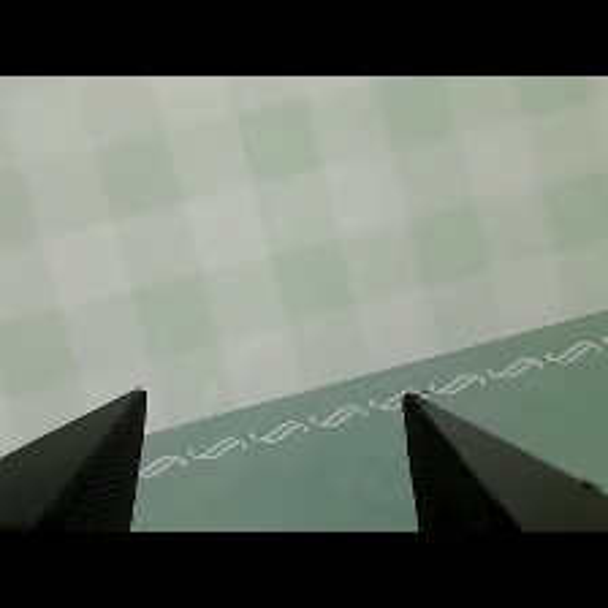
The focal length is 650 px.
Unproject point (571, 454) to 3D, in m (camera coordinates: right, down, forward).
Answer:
(0.168, 0.082, 0.379)

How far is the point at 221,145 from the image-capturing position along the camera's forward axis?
14.08 inches

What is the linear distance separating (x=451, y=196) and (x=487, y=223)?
0.084 ft

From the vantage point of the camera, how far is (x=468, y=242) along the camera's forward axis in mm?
370

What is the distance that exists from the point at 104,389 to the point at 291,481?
0.12 meters

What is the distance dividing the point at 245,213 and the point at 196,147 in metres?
0.04

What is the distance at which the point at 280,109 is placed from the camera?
35.9cm

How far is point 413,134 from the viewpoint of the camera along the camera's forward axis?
36.5cm

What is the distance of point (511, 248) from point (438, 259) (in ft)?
0.14

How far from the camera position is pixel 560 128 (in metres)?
0.37

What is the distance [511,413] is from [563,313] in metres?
0.07

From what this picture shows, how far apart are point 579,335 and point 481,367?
6.1 cm

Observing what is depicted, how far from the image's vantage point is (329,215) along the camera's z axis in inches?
14.32

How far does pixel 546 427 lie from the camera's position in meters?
0.38

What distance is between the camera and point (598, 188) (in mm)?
374

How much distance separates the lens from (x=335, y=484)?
0.37 meters

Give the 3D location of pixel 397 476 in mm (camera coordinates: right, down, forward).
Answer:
(65, 92, 372)

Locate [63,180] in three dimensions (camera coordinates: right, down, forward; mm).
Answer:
(-119, -73, 352)
